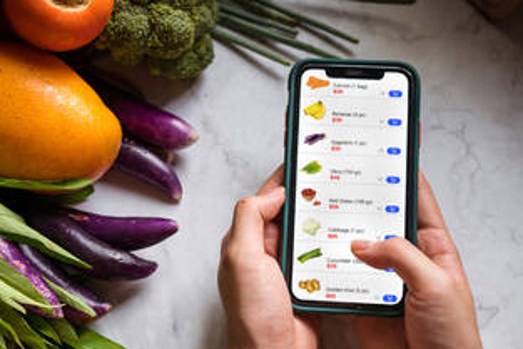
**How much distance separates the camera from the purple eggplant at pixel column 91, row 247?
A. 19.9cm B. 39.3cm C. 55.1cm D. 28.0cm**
C. 55.1cm

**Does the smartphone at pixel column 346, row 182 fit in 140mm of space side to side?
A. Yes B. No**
A. Yes

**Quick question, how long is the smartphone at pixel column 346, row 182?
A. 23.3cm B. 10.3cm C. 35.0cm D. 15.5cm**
D. 15.5cm

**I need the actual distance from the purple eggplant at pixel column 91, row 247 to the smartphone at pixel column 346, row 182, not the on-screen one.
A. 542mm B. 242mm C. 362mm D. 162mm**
D. 162mm

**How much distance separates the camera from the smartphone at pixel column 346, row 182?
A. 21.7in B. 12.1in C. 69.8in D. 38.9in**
A. 21.7in

